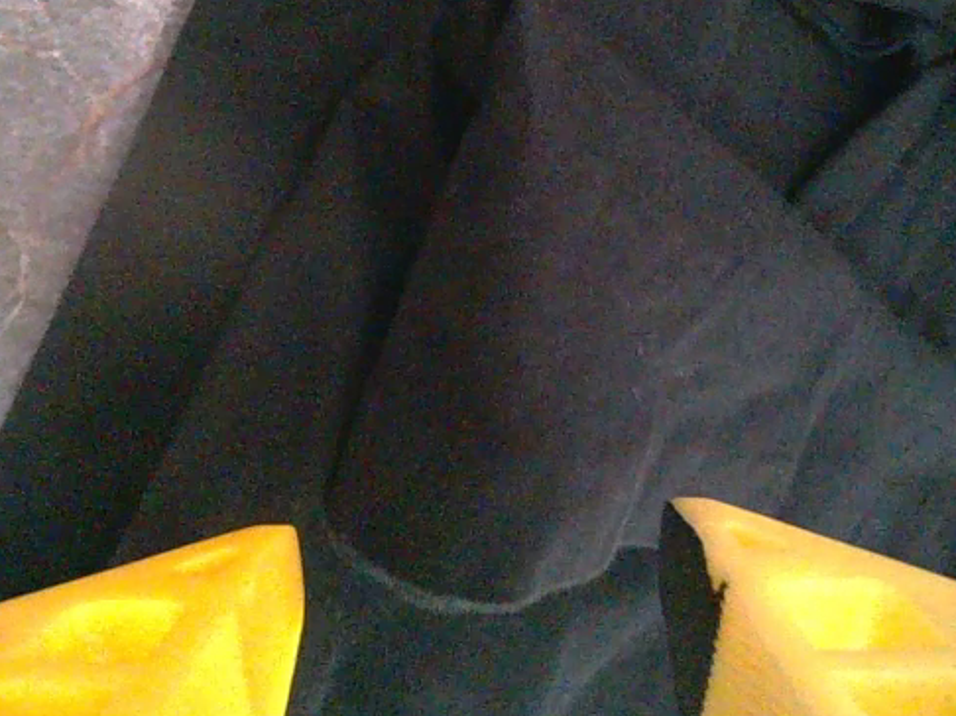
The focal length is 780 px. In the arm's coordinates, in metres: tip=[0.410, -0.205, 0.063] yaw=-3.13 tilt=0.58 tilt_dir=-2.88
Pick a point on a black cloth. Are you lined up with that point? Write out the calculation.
Black cloth: at (459, 274)
Going straight down, the gripper lands at: (393, 453)
Offset right in the image ≈ 0.011 m
Offset up in the image ≈ 0.025 m
Image right, in the arm's axes = (cos(yaw), sin(yaw)) = (cos(-3.13), sin(-3.13)) = (-1.000, -0.012)
Image up, in the arm's axes = (-sin(yaw), cos(yaw)) = (0.012, -1.000)
Move = offset right × image right + offset up × image up = 0.011 × (-1.000, -0.012) + 0.025 × (0.012, -1.000) = (-0.011, -0.025) m
New position = tip + move = (0.410, -0.205) + (-0.011, -0.025) = (0.399, -0.230) m
Length of the move = √((-0.011)² + (-0.025)²) = 0.027 m
Lined up (within 0.02 m)? 0.027 ≥ 0.02, so no
